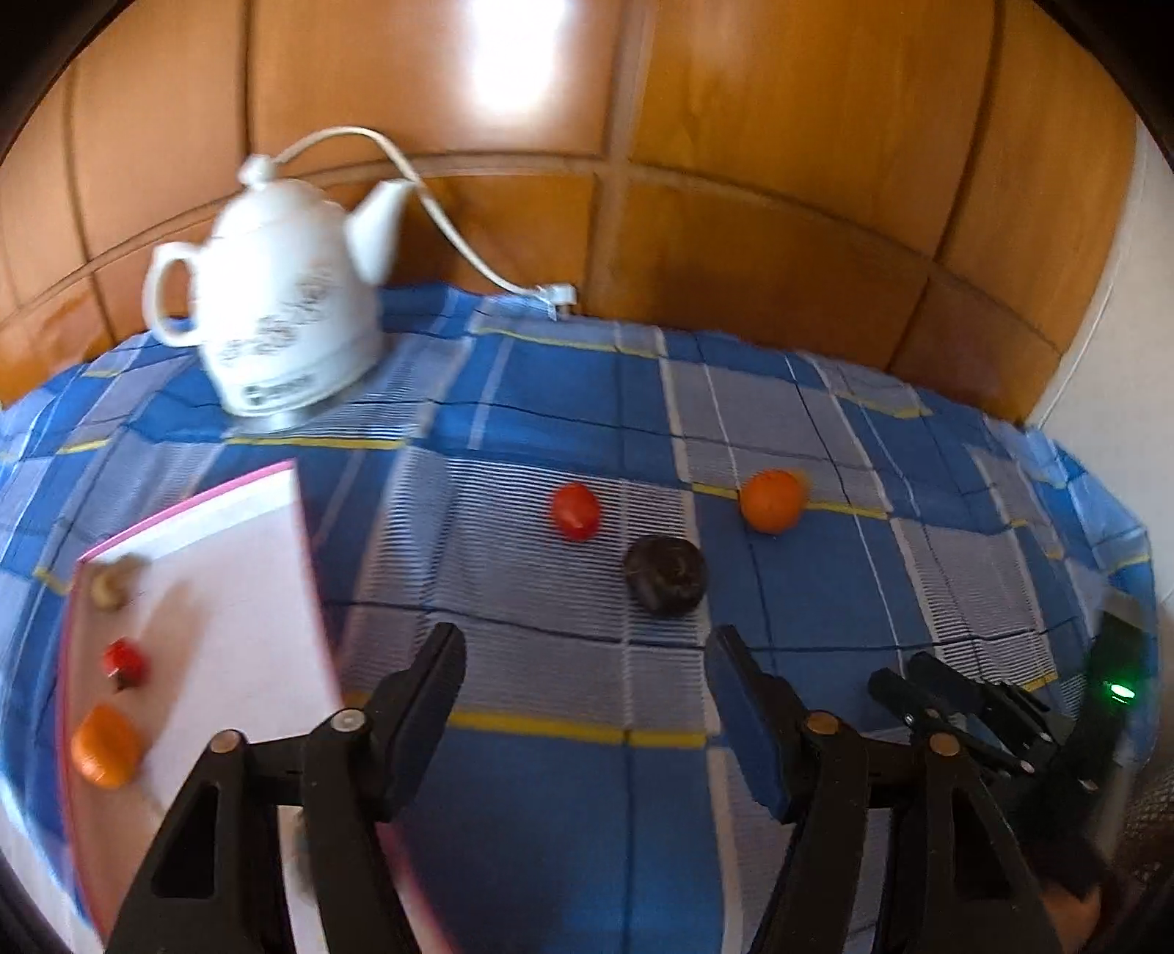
**Question:** To slide the dark round fruit at [665, 573] away from the white electric kettle, which way should I push it, right or left, from the camera's view?
**Answer:** right

**Question:** A scan reads the image's pixels row by row starting from the bottom. Which does it reach first, the dark round fruit at [665, 573] or the white electric kettle?
**Answer:** the dark round fruit

**Question:** If a grasp were aimed at the exact centre of this view, on which side of the gripper would the white electric kettle be, right or left?
**Answer:** left

**Question:** If the items were listed from top to bottom as they appear in the image, would the white electric kettle come before the red tomato at [575, 512]?
**Answer:** yes

